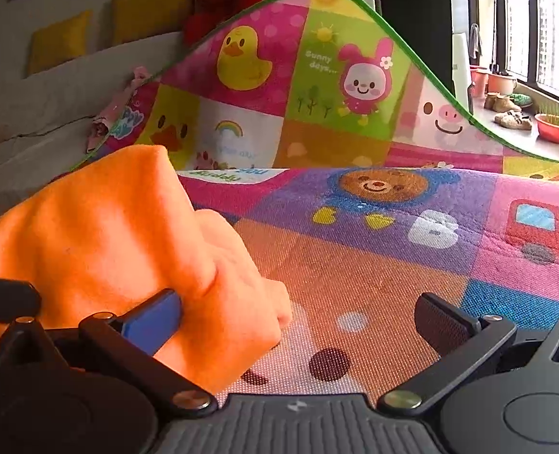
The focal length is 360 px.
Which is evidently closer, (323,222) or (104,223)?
(104,223)

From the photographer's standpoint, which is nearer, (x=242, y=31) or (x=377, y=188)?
(x=377, y=188)

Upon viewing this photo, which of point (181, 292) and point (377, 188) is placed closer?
point (181, 292)

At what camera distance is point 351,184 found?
0.335 m

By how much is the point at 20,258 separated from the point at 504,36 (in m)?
4.027

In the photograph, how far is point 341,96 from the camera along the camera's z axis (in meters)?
0.572

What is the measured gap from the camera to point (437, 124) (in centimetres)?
56.0

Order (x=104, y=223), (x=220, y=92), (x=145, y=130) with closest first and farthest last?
1. (x=104, y=223)
2. (x=220, y=92)
3. (x=145, y=130)

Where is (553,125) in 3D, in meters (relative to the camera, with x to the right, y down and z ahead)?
(1.749, -0.634, 1.732)

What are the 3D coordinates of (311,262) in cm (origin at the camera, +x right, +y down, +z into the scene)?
(2.2, 2.5, 25.5)

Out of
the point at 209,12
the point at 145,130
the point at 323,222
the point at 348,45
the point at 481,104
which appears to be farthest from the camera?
the point at 481,104

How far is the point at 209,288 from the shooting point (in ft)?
0.467

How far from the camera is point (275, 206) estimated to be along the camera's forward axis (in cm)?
32.3

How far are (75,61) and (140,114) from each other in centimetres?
85.4

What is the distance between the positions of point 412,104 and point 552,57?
108.90 inches

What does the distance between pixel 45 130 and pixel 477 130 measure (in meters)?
1.628

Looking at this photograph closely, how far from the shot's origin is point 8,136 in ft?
4.458

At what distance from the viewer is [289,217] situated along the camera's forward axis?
1.000 feet

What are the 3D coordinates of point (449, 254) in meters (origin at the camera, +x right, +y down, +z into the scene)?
(0.119, 0.020, 0.232)

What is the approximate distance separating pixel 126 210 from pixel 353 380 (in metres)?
0.136

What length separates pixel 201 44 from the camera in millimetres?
642

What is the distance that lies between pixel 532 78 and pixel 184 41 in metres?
3.035

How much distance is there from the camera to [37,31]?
4.406 feet
